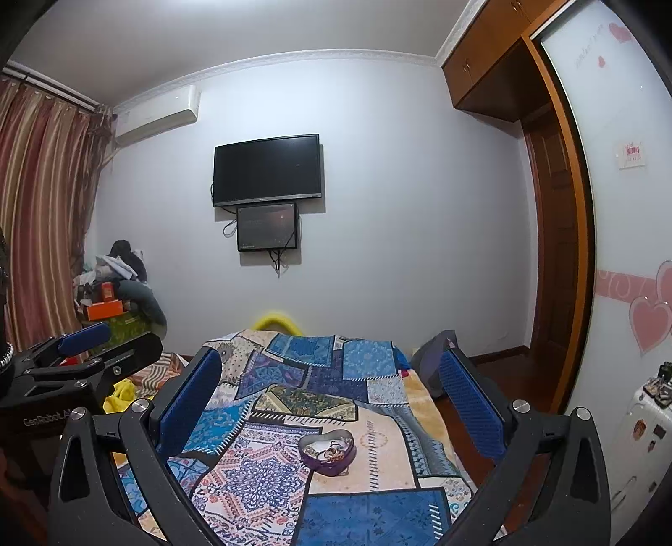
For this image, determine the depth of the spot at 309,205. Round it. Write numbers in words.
five feet
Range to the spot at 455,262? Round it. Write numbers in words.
five feet
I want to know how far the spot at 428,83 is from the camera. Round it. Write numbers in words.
five feet
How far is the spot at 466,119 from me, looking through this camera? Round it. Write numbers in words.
five feet
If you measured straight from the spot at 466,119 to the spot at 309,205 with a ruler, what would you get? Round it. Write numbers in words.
five feet
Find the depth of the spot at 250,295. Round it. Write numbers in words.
six feet
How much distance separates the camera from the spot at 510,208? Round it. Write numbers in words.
five feet
